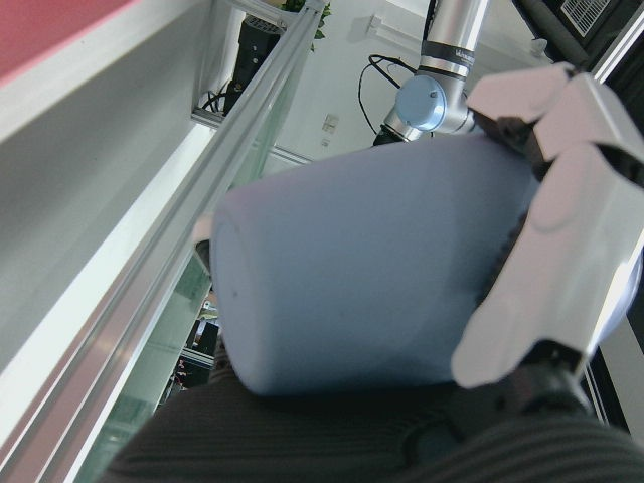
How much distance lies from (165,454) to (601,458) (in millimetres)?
57

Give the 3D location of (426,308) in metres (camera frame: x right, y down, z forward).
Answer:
(0.016, 0.010, 0.072)

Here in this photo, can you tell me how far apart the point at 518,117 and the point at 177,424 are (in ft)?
0.252

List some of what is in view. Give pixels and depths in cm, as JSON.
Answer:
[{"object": "cup", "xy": [371, 272], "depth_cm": 7.1}]

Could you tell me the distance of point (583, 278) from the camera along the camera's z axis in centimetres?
6.3

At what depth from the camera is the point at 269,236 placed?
0.072 metres

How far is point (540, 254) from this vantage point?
6.7 centimetres

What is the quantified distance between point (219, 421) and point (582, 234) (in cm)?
6.0

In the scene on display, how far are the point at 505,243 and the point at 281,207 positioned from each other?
3.7 cm

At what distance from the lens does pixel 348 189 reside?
0.249ft

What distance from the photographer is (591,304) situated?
0.207 feet

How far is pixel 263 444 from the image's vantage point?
0.217 ft

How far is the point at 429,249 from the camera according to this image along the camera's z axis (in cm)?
7.3

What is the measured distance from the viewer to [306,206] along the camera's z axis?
74 millimetres

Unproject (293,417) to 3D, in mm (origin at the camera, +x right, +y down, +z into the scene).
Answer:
(-5, 27, 72)
